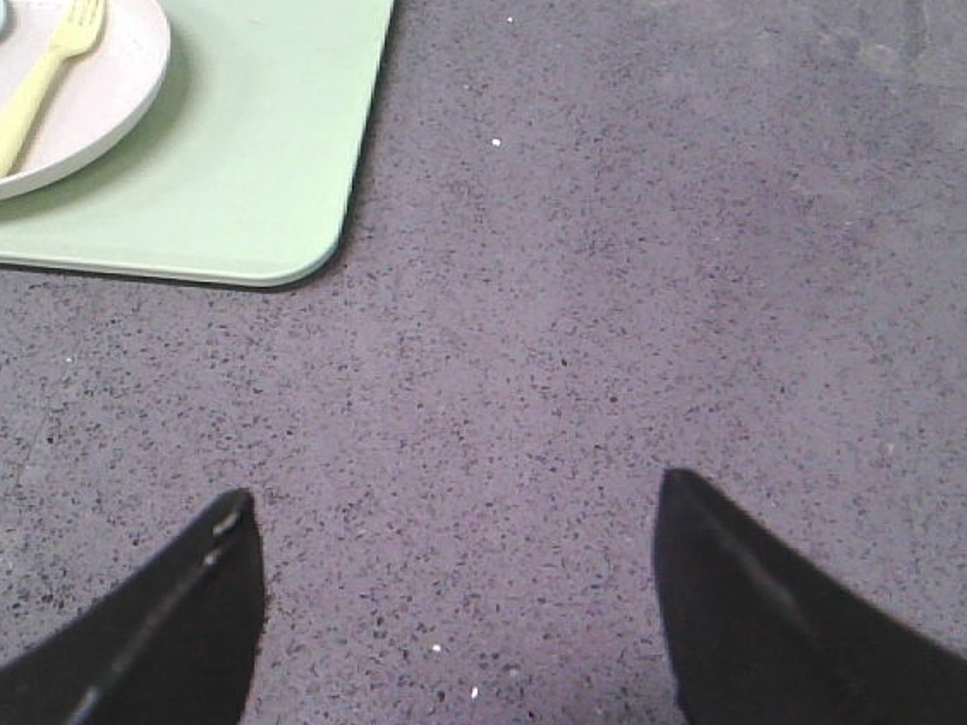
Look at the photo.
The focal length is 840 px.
What is the lateral distance, with direction, from the gripper tips to the light-green tray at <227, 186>? Use a full sentence. -> The left/right gap between the gripper fingers and the light-green tray measures 11.7 centimetres to the left.
Lateral shift needed to align the end effector with the plate at <105, 91>? Use a full sentence. -> The left/right gap between the gripper fingers and the plate at <105, 91> measures 19.6 centimetres to the left.
To get the plate at <105, 91> straight ahead of the gripper, up or down in its camera view? Use a full sentence. -> To point straight at the plate at <105, 91>, the robot's hand shifts in its camera picture up.
How far forward must the end effector still travel before its fingertips draw even with the light-green tray? Use a full sentence. -> To be level with the light-green tray, the gripper must still advance 32.3 centimetres.
